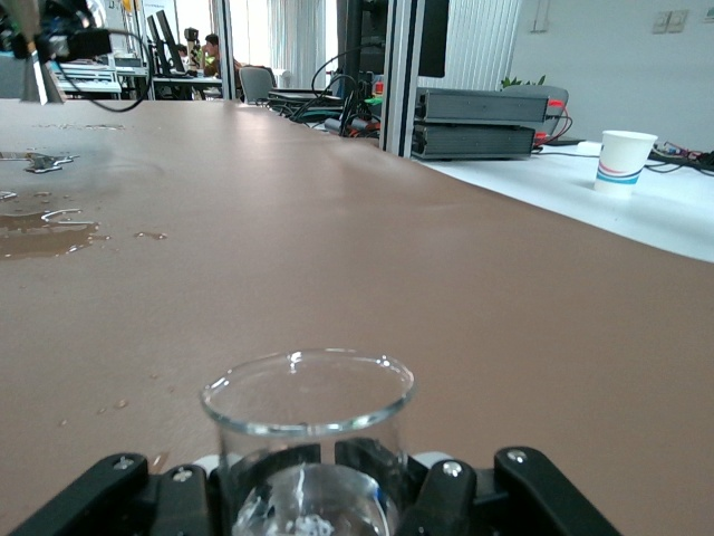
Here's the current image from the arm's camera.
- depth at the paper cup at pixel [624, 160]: 608 millimeters
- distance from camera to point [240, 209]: 448 millimeters
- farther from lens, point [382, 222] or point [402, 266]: point [382, 222]
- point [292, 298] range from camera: 283 millimeters
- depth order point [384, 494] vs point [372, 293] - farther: point [372, 293]
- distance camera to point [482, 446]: 179 millimeters
